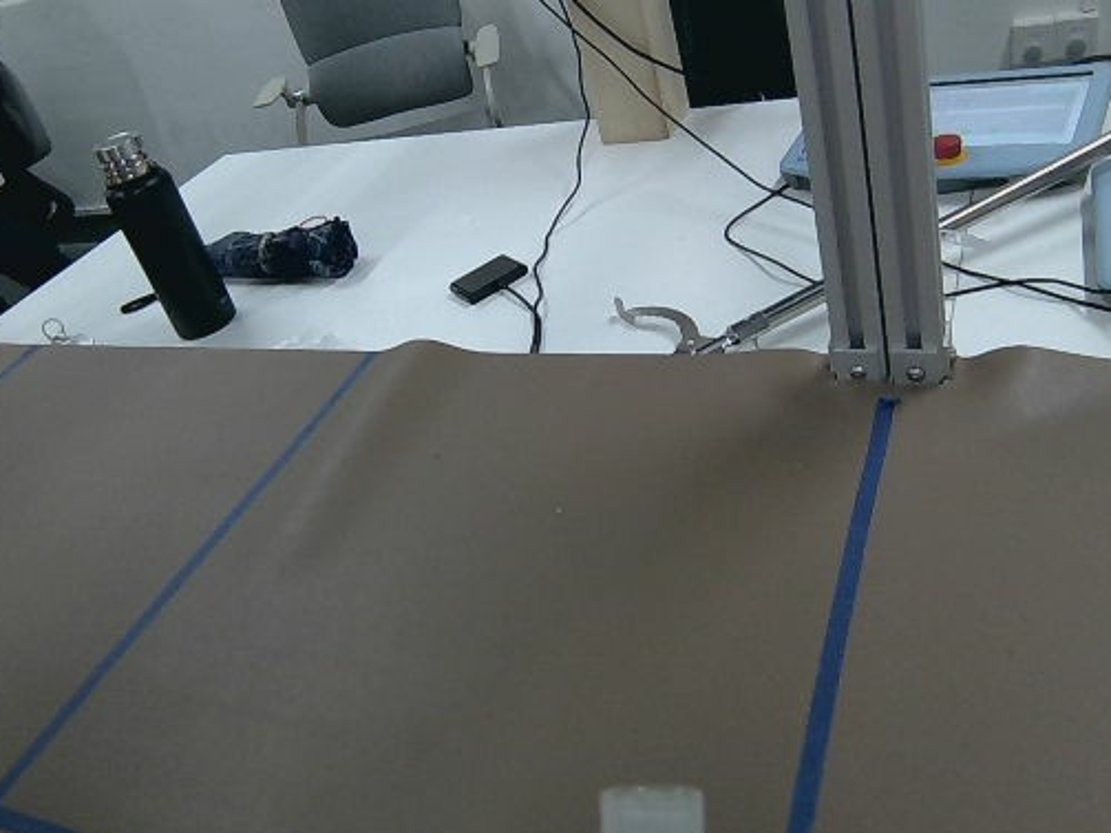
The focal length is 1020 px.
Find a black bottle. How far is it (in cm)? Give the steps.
Pixel: (142, 197)
Edge pixels: (113, 138), (210, 332)
Span in pixels = sqrt((210 - 113)**2 + (332 - 138)**2) = 217 px
Real span ~ 23.1 cm
Depth = focal length * real span / span in pixels = 1020 * 23.1 / 217 = 108.6 cm
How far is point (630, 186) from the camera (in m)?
1.19
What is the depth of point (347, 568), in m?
0.60
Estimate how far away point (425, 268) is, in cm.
115.0
